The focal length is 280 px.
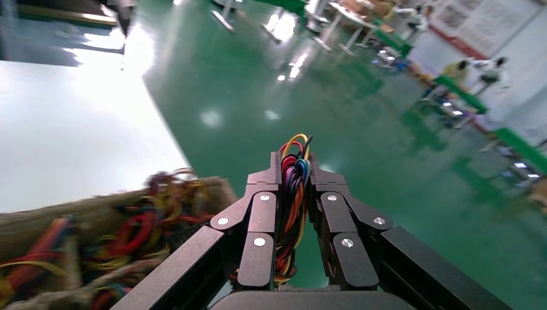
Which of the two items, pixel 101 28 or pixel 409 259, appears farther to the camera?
pixel 101 28

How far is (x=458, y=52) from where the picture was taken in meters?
5.188

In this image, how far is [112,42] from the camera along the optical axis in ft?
5.207

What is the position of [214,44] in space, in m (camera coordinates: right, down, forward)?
(-0.620, -1.158, 2.863)

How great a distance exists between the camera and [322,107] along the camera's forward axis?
9.917ft

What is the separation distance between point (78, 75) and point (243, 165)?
3.734 ft

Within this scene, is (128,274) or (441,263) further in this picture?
(128,274)

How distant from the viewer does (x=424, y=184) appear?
114.92 inches

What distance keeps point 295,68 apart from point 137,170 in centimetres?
291.9

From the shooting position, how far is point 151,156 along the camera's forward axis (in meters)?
0.760

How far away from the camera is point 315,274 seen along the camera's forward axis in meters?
1.579

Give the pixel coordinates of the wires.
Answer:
(294, 206)

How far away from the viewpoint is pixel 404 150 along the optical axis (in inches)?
127.26

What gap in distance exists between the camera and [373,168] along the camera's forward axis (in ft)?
8.816

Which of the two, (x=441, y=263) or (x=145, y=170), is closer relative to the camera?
(x=441, y=263)

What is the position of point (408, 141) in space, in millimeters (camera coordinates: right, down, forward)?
(1647, -213, 3461)

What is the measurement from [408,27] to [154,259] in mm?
6479

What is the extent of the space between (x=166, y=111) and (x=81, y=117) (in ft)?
3.953
